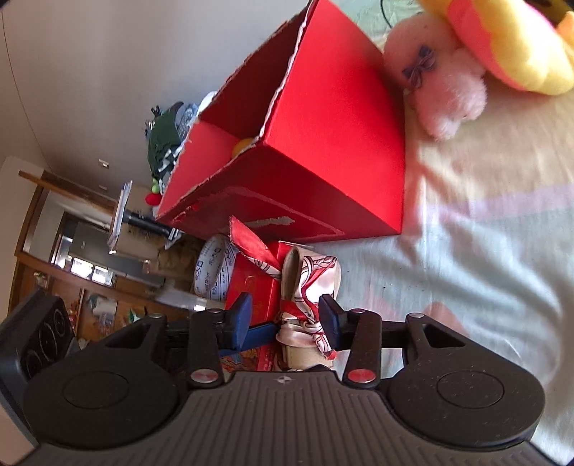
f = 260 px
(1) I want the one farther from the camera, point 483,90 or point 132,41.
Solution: point 132,41
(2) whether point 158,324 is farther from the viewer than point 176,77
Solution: no
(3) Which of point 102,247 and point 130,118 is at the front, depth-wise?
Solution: point 130,118
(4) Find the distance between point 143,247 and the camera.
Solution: 117.6 centimeters
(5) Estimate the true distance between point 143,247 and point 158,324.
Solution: 127.7 centimeters
